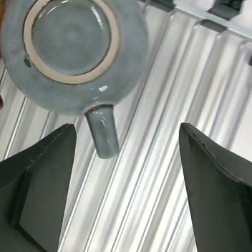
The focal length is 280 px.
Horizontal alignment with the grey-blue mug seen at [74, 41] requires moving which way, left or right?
left
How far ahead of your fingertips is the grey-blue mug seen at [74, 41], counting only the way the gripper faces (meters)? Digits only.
0.04
